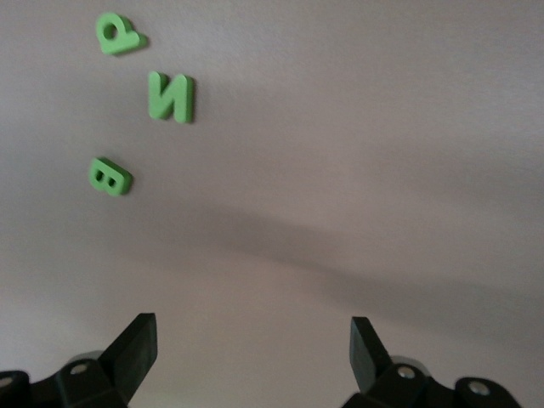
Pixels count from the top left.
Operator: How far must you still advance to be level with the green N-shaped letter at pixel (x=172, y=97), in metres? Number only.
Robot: 0.072
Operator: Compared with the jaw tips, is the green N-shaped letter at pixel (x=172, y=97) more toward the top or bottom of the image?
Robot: top
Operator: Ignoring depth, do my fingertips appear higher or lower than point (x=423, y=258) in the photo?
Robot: lower
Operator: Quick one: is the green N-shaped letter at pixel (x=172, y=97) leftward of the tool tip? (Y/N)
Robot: Y
